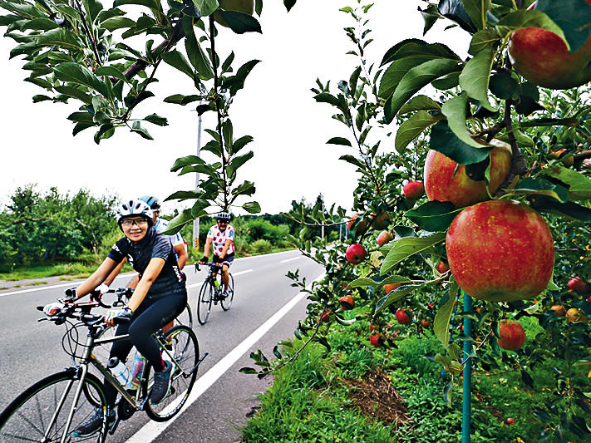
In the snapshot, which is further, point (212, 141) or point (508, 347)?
point (508, 347)

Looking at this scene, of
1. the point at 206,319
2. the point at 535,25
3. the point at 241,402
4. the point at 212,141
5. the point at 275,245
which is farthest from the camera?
the point at 275,245

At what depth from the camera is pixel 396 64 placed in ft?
1.83

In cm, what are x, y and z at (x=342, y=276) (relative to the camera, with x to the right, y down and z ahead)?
(24, 28, 176)

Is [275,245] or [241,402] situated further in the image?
[275,245]

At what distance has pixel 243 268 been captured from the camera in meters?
12.7

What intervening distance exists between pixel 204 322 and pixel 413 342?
324 cm

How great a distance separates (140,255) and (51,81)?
2.11m

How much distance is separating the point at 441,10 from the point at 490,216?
33cm

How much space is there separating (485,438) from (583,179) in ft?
8.26

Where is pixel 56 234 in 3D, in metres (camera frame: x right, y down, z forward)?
(-8.04, 0.45, 11.41)

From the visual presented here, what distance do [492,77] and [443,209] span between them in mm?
209

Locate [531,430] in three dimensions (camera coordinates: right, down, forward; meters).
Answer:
(1.70, 1.50, 2.47)

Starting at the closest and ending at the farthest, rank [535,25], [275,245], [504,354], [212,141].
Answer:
[535,25]
[212,141]
[504,354]
[275,245]

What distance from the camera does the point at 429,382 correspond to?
309cm

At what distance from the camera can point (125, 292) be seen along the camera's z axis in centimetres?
289

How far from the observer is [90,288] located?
106 inches

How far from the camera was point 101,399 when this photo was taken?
2.39 m

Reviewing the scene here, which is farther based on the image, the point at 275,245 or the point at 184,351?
the point at 275,245

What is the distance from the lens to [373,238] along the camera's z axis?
7.59ft

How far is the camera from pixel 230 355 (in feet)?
13.5

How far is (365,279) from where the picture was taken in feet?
2.42

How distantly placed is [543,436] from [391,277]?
1.67 metres
